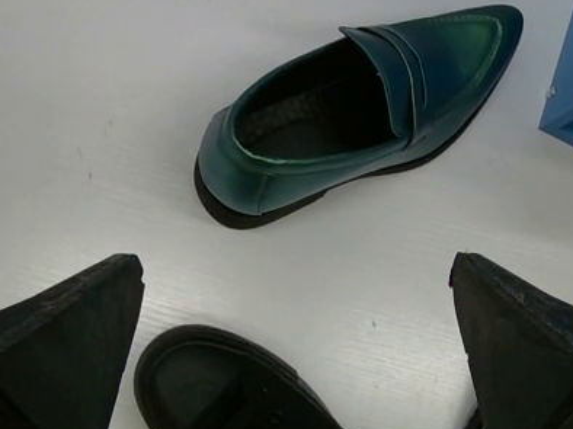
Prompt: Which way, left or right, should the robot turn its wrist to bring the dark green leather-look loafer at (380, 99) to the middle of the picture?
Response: right

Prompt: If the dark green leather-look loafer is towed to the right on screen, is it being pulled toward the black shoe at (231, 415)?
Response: no

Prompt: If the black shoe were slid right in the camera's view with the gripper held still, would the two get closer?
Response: yes

